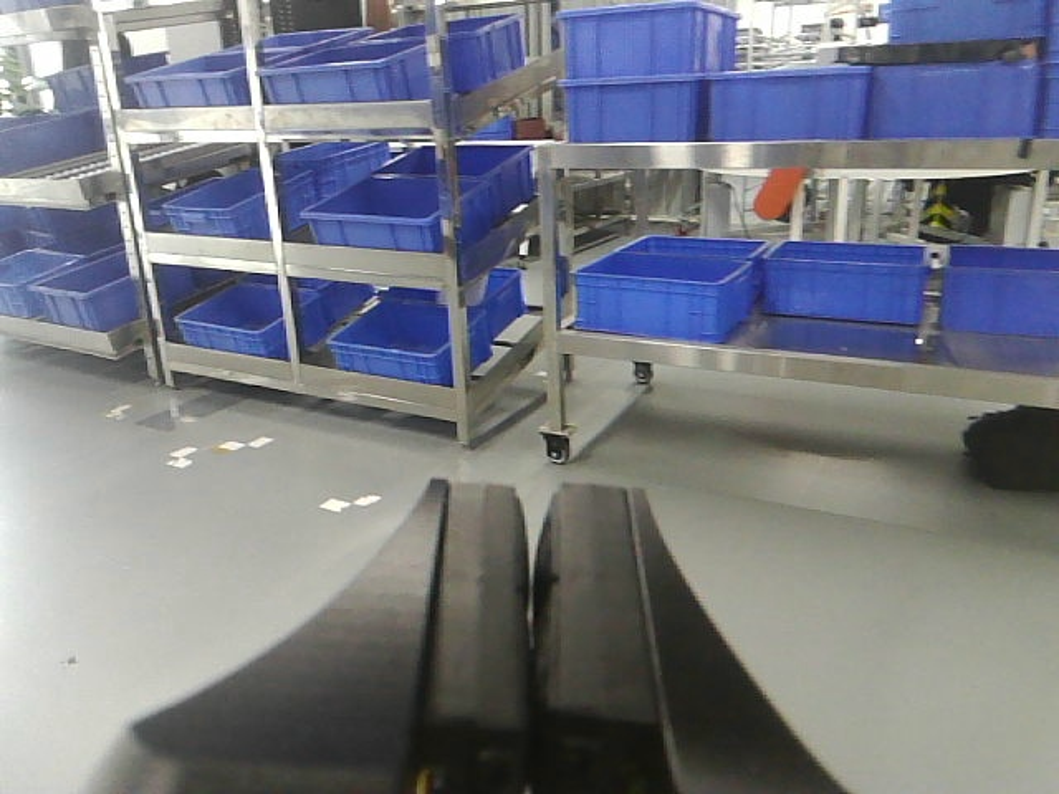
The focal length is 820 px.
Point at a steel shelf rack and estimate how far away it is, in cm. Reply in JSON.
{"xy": [953, 364], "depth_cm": 176.3}
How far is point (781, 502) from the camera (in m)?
1.962
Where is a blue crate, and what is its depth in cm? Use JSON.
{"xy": [781, 103], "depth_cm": 182.0}
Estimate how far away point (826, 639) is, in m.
1.478
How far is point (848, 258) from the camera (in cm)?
225.2
